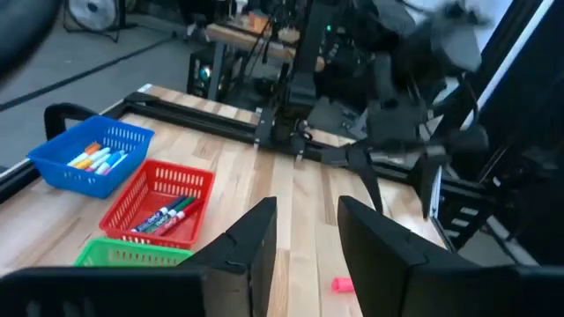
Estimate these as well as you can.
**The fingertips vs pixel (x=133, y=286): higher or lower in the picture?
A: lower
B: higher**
B: higher

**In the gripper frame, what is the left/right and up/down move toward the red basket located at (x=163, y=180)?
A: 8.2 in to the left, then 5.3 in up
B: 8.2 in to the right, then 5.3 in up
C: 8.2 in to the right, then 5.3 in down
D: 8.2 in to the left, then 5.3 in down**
D: 8.2 in to the left, then 5.3 in down

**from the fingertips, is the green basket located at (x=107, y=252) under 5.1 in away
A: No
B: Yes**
A: No

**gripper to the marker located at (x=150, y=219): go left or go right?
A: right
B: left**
B: left

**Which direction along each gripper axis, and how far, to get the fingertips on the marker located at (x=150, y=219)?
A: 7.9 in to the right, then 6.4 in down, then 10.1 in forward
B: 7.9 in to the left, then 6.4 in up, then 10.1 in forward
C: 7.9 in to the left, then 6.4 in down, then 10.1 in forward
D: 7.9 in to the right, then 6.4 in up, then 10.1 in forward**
C: 7.9 in to the left, then 6.4 in down, then 10.1 in forward

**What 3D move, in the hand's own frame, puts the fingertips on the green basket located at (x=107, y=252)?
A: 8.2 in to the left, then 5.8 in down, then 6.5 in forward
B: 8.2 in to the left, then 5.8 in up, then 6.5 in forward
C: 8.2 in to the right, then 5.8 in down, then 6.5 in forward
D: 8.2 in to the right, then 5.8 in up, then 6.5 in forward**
A: 8.2 in to the left, then 5.8 in down, then 6.5 in forward

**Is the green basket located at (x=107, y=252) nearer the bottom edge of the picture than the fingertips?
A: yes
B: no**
A: yes

